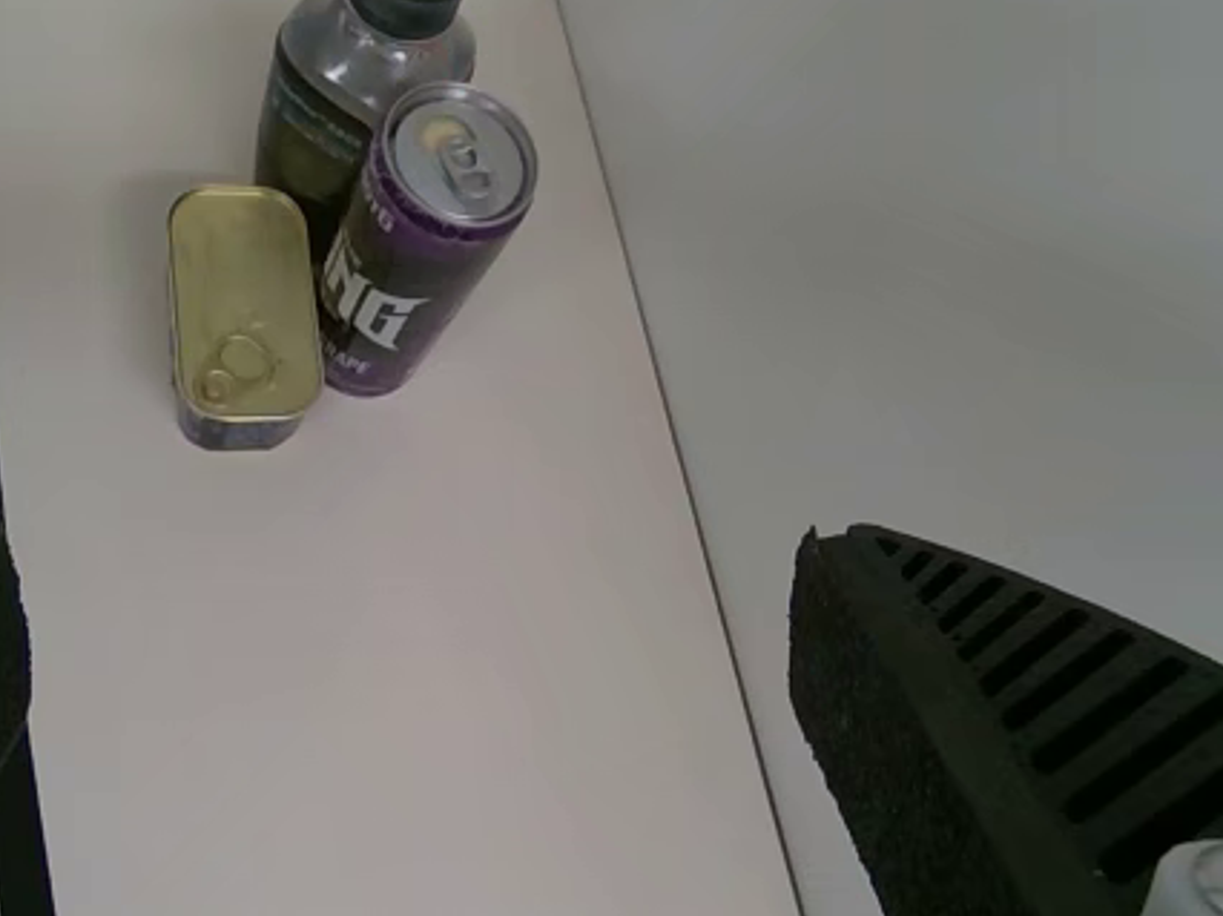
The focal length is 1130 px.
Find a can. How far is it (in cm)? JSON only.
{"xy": [452, 162], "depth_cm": 37.3}
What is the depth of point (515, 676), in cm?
48.6
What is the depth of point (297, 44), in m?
0.399
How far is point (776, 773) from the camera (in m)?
0.507
